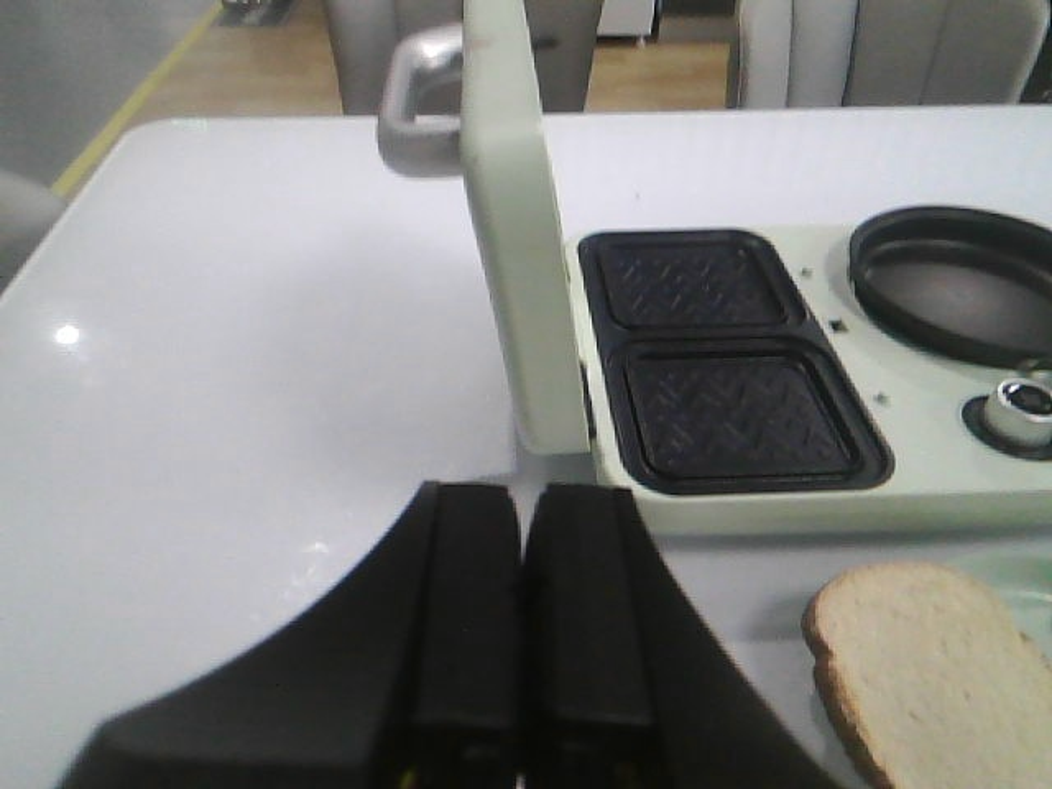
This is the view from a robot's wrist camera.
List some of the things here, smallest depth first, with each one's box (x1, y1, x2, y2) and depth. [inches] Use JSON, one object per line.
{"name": "bread slice", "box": [804, 562, 1052, 789], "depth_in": 13.8}
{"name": "sandwich maker", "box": [378, 0, 1052, 534], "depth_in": 18.3}
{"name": "black frying pan", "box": [850, 207, 1052, 368], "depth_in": 21.3}
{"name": "gray chair", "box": [0, 171, 64, 291], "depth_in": 27.4}
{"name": "gray chair", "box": [728, 0, 1049, 108], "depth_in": 49.9}

